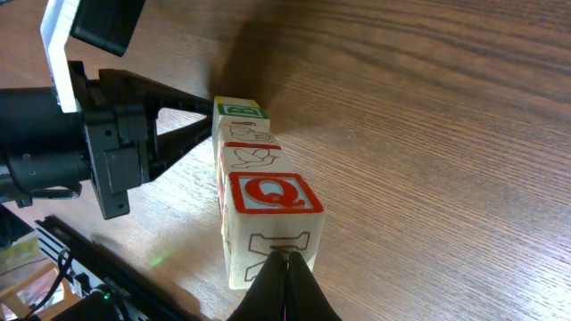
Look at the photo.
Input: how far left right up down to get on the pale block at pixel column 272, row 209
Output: left 0.003 m and up 0.020 m
